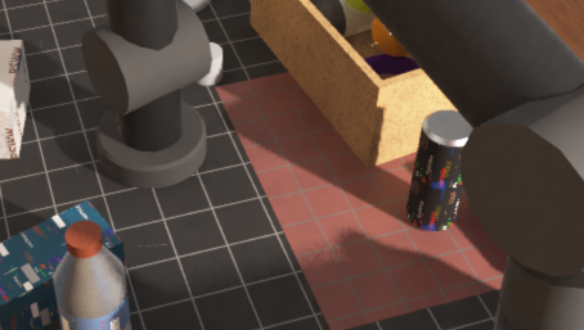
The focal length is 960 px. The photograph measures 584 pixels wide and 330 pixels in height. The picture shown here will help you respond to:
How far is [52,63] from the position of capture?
47.74 inches

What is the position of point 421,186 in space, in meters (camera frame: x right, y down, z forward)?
(0.131, 0.022, 1.007)

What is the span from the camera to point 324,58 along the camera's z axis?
1.12m

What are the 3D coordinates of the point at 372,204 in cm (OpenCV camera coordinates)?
(8.7, 4.3, 107.1)

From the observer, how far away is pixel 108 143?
41.97 inches

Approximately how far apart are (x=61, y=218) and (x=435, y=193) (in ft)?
1.24

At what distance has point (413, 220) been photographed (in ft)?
3.43

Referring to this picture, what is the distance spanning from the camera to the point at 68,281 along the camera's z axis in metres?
0.79

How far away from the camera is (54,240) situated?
92.3 centimetres

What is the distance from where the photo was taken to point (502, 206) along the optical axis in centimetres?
57.1

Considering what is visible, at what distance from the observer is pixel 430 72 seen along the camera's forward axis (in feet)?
1.96

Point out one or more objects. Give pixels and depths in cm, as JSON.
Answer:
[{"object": "can", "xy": [438, 171], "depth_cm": 98.0}]
